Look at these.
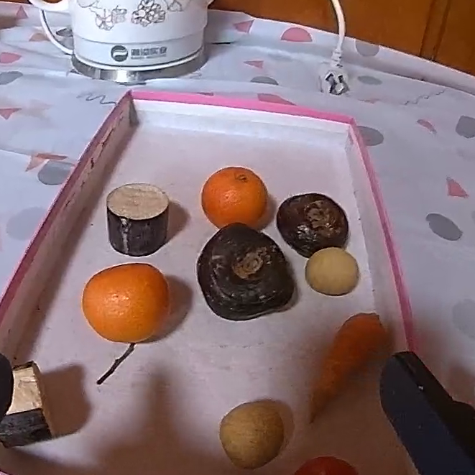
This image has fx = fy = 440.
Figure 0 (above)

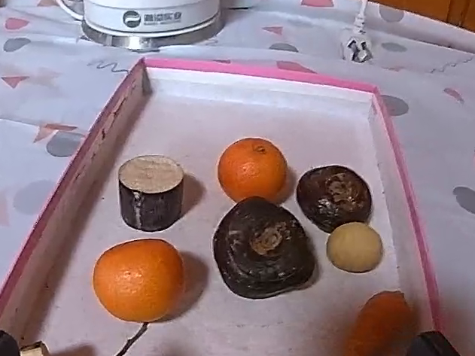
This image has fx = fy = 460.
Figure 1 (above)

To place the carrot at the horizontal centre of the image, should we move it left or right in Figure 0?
left
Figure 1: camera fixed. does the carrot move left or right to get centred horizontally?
left
